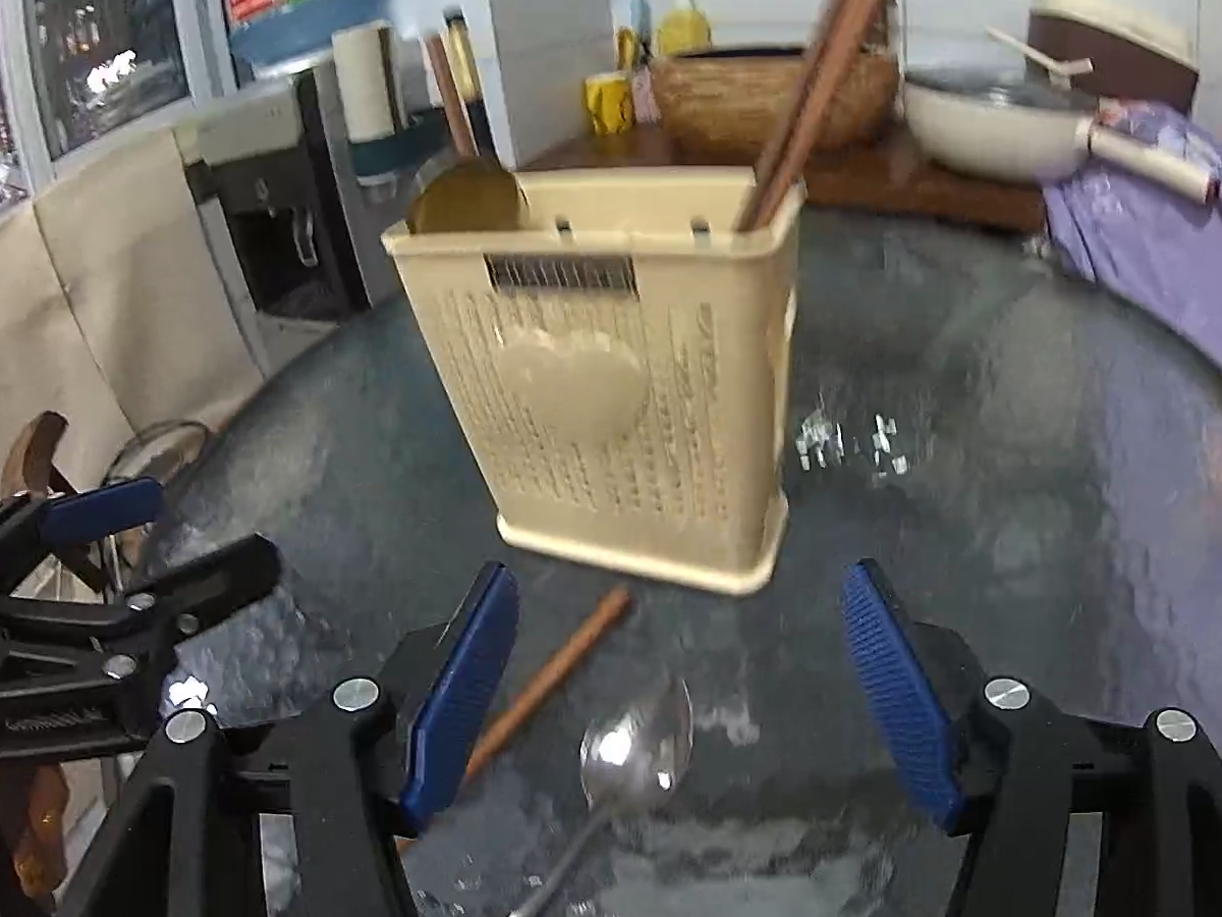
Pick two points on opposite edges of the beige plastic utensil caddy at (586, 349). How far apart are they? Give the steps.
True span ≈ 17.3 cm
Edge pixels: (576, 560), (595, 170)
Span in the image = √((595 - 576)² + (560 - 170)²) = 390 px
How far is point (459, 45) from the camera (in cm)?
22.2
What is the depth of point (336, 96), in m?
0.73
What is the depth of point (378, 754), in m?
0.07
